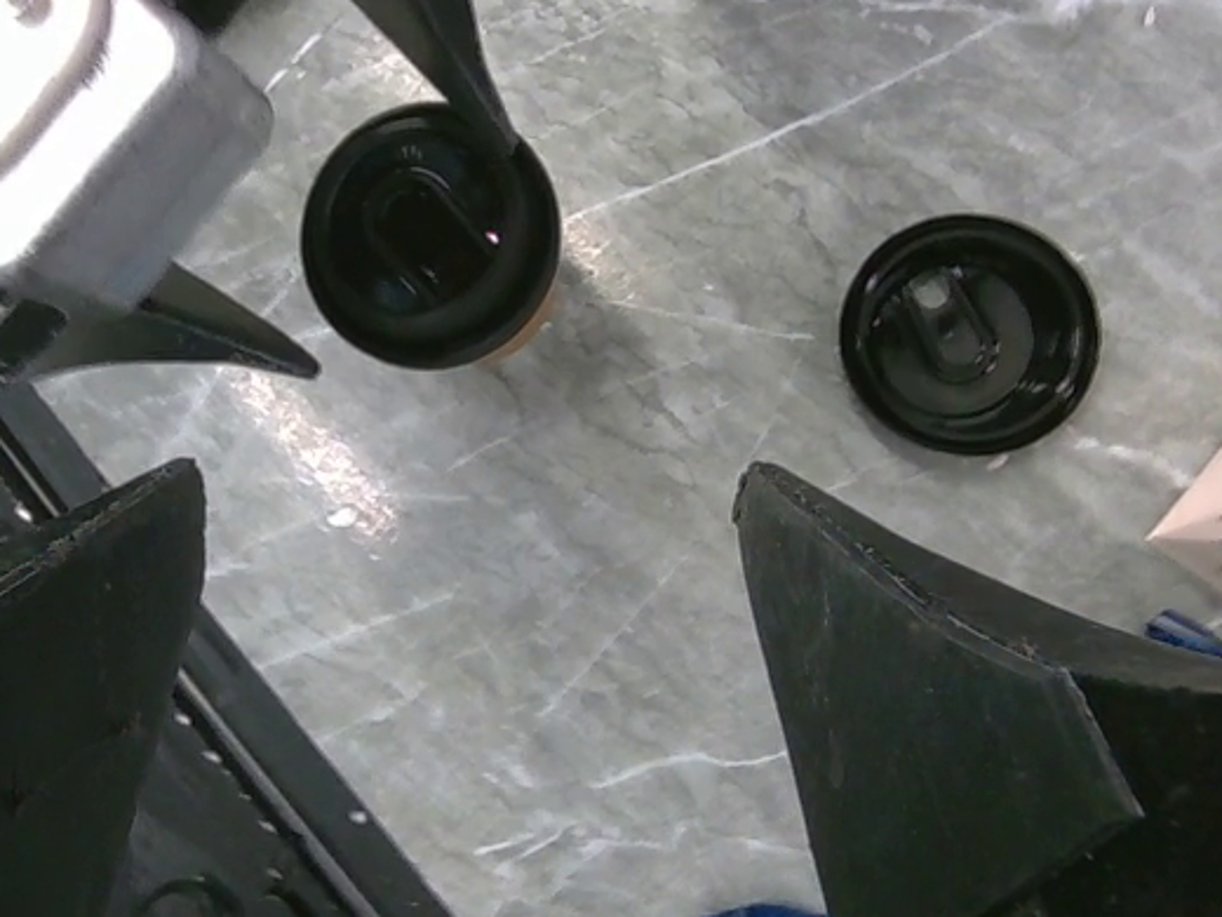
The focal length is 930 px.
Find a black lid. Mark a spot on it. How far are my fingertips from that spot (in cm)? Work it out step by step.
Where the fingertips would meet: at (470, 483), depth ≈ 14.9 cm
Black lid: at (969, 316), depth ≈ 35.4 cm
Ahead = object depth - fingertip depth = 35.4 - 14.9 = 20.5 cm
Right of the fingertips ≈ 18.5 cm
Down from the fingertips ≈ -3.9 cm
Total distance = √(ahead² + right² + down²) = √(20.5² + 18.5² + (-3.9)²) = 27.9 cm
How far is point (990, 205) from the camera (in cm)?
36.4
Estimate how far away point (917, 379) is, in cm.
35.8
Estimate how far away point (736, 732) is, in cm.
35.7
